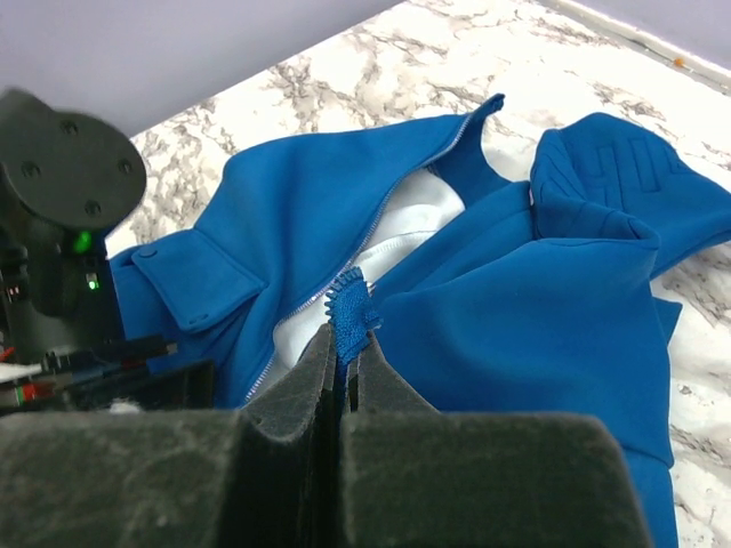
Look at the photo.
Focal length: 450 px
depth check: pixel x=500, y=268 vs pixel x=274, y=47, which is farther
Tell me briefly.
Answer:
Farther: pixel x=274, y=47
I need to know which is nearer the camera, pixel x=495, y=521 or pixel x=287, y=383. Answer in a sentence.
Answer:
Pixel x=495, y=521 is nearer the lens.
In three-dimensional space, how far apart are pixel x=274, y=47 and pixel x=607, y=257, in millimeters? Tell me briefly.
Answer:
approx 633 millimeters
How far is pixel x=249, y=214 from me, looking through this camera, in millimeters? Answer in a sentence.
Answer:
That's 391 millimeters.
hey which is further back, pixel x=53, y=396 or pixel x=607, y=257
Answer in a sentence.
Answer:
Pixel x=607, y=257 is deeper.
